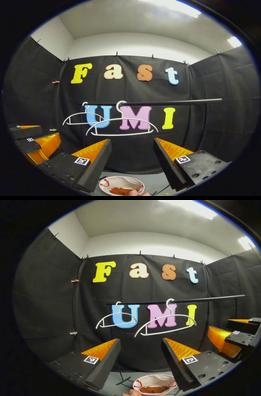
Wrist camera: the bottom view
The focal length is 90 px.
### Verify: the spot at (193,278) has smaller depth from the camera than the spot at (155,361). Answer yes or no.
No

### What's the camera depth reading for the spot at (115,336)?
0.890 meters

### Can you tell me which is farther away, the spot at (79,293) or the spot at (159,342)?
The spot at (79,293)

